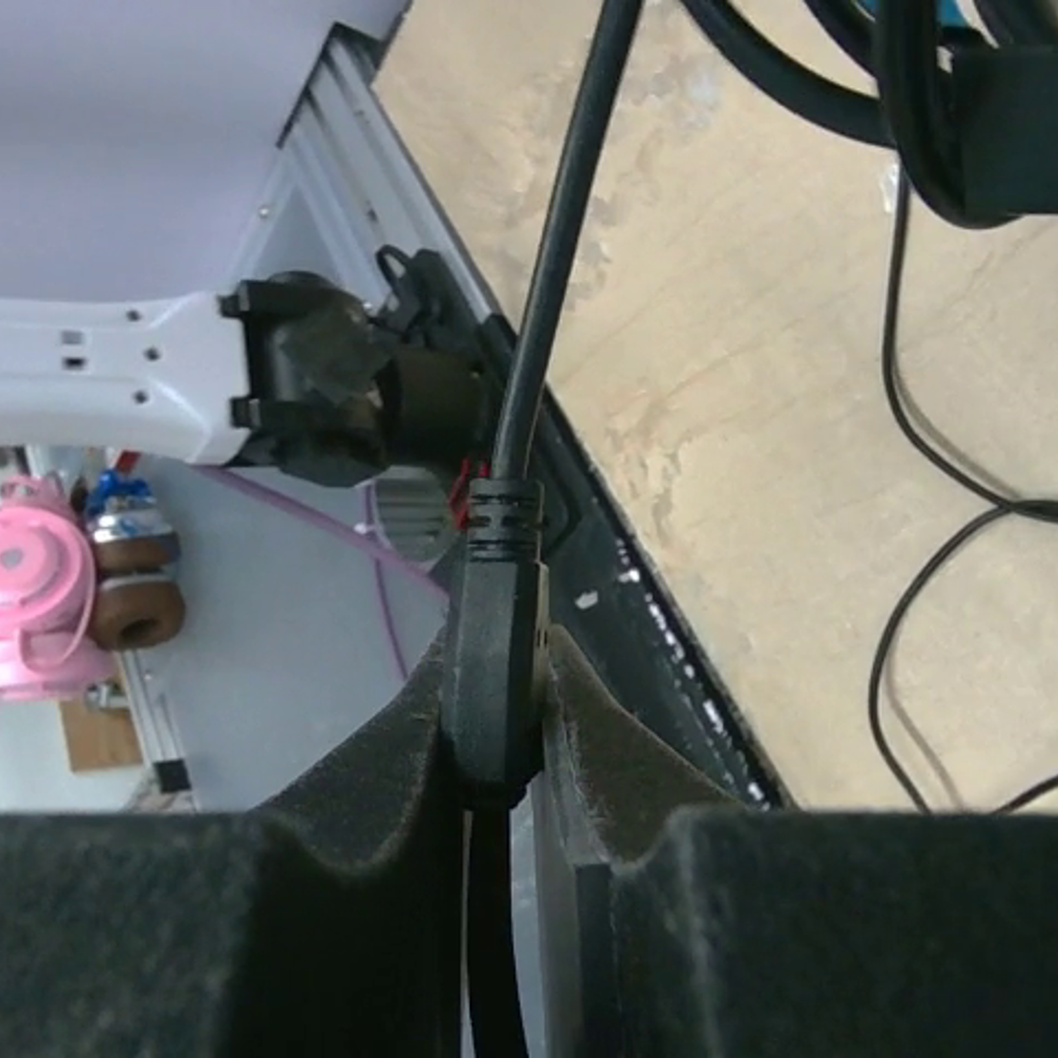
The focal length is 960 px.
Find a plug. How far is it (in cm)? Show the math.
Position in the image: (499, 600)
Endpoints: (445, 641), (544, 647)
Size in the image = √((544 - 445)² + (647 - 641)²) = 99 px
Actual size ≈ 1.1 cm
Distance = focal length · actual size / size in the image = 960 · 1.1 / 99 = 10.7 cm
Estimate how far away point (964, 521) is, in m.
0.333
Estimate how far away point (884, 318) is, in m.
0.351
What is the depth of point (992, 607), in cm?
32.6
